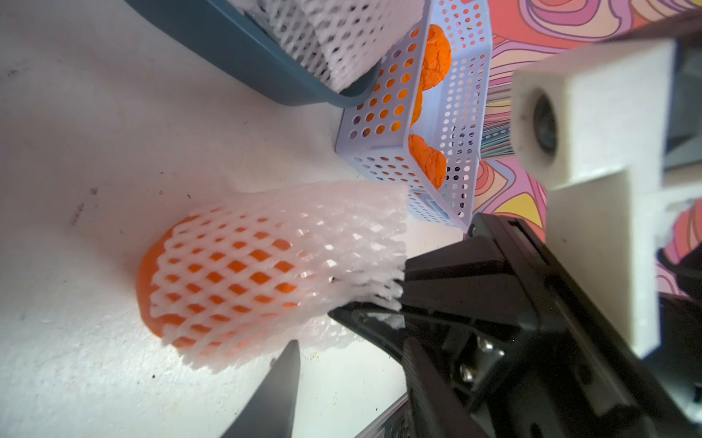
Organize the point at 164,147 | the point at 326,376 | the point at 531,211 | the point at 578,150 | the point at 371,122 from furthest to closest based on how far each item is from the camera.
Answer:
1. the point at 531,211
2. the point at 326,376
3. the point at 371,122
4. the point at 164,147
5. the point at 578,150

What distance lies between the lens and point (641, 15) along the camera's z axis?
49.2 centimetres

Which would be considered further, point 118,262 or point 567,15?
point 567,15

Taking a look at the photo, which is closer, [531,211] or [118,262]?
[118,262]

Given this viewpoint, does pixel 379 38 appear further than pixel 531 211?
No

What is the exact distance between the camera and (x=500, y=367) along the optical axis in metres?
0.099

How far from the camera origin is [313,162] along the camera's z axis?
222 mm

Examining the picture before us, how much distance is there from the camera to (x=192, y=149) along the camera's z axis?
14.3 cm

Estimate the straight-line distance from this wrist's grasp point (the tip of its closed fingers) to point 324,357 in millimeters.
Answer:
180

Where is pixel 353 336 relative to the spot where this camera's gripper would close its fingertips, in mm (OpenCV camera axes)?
(1, 14, 44)

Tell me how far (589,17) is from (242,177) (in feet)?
2.493

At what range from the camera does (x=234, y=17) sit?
9.5 cm

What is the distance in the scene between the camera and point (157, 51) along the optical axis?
0.415ft

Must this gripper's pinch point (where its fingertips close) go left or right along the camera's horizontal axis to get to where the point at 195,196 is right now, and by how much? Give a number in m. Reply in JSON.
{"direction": "left", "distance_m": 0.093}

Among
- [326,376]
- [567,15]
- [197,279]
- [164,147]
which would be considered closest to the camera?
[197,279]

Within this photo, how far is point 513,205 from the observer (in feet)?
2.213

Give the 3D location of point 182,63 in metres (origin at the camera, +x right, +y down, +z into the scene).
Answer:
(-0.094, -0.079, 0.136)

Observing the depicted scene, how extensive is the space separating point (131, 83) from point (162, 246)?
0.076 meters

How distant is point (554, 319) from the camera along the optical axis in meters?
0.088

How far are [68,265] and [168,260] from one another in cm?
3.9

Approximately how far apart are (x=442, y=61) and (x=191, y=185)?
30.5cm

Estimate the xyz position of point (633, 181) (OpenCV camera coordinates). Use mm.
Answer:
(69, -8, 60)

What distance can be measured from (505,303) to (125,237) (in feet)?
0.577

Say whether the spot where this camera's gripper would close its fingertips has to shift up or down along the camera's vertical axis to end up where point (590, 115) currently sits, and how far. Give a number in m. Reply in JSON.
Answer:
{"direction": "up", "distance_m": 0.073}

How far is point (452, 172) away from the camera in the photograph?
16.18 inches

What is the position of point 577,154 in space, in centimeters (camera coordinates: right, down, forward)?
(5.7, -1.4, 6.2)

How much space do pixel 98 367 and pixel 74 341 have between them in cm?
1.7
